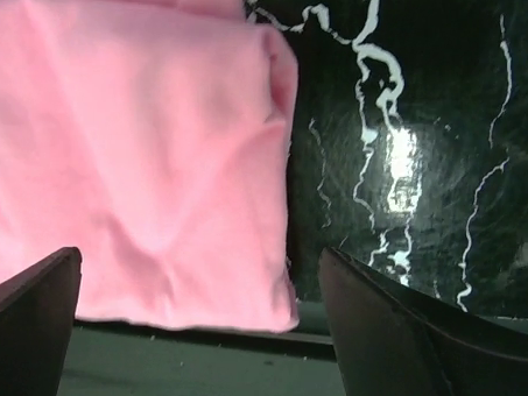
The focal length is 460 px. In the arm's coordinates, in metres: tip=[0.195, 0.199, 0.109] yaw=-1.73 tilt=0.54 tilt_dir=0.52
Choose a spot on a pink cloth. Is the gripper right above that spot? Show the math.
Pink cloth: at (81, 93)
Going straight down, the gripper lands at: (252, 182)
Gap right in the picture: about -0.087 m
Gap up in the picture: about 0.034 m
Picture right, in the arm's axes = (cos(yaw), sin(yaw)) = (cos(-1.73), sin(-1.73)) = (-0.159, -0.987)
Picture up, in the arm's axes = (-sin(yaw), cos(yaw)) = (0.987, -0.159)
Move = gap right * picture right + gap up * picture up = -0.087 * (-0.159, -0.987) + 0.034 * (0.987, -0.159) = (0.047, 0.080) m
New position = tip + move = (0.195, 0.199) + (0.047, 0.080) = (0.242, 0.279) m
Length of the move = sqrt(0.047^2 + 0.080^2) = 0.093 m
Lined up (within 0.02 m)? 0.093 >= 0.02, so no
